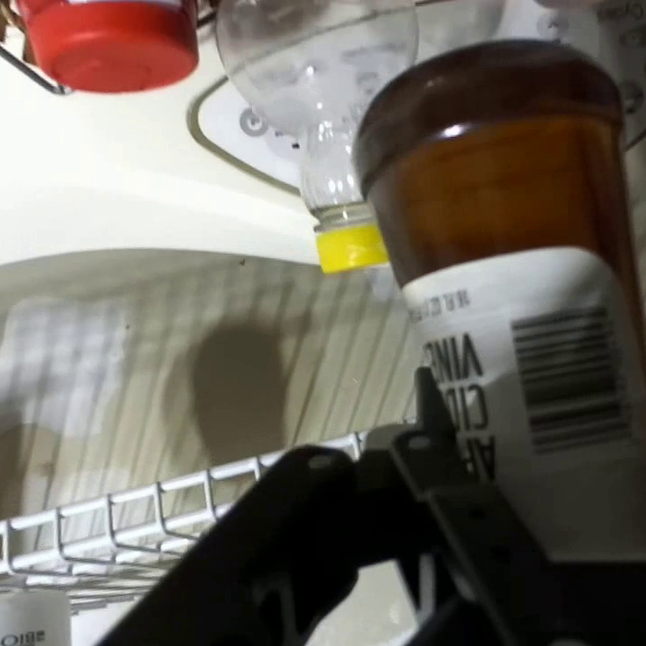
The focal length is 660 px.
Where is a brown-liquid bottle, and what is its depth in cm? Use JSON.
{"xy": [487, 146], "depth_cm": 12.6}
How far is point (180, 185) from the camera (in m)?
0.416
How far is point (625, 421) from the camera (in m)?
0.129
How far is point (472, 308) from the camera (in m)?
0.131
